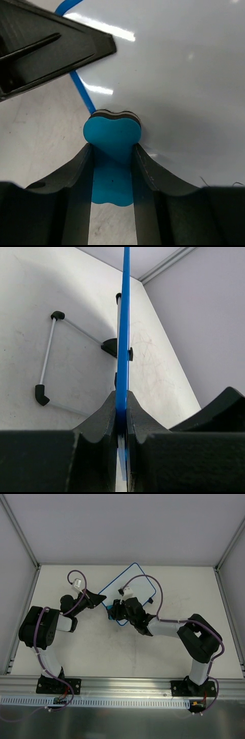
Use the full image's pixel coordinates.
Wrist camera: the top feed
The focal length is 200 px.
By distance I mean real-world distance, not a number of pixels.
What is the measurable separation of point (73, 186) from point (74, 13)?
0.11m

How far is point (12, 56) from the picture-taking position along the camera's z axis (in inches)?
5.10

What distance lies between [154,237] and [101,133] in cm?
8.1

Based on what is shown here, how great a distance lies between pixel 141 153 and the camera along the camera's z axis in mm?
121

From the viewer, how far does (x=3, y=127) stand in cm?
33.8

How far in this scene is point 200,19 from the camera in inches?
4.91

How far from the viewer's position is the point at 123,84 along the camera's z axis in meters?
0.14

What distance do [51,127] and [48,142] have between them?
0.87 inches

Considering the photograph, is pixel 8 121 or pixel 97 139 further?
pixel 8 121

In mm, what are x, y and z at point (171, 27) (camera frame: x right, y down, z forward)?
(31, -60, 128)

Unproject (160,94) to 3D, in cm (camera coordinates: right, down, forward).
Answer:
(2.7, -2.0, 14.2)

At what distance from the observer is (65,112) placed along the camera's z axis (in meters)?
0.30

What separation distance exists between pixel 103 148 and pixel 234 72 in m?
0.10

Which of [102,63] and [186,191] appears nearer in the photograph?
[186,191]

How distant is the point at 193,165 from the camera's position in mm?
157

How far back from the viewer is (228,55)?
13.0 centimetres

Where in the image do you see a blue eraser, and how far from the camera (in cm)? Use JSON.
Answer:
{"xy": [112, 133], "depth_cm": 13.6}

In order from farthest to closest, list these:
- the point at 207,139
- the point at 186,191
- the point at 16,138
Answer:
1. the point at 16,138
2. the point at 207,139
3. the point at 186,191
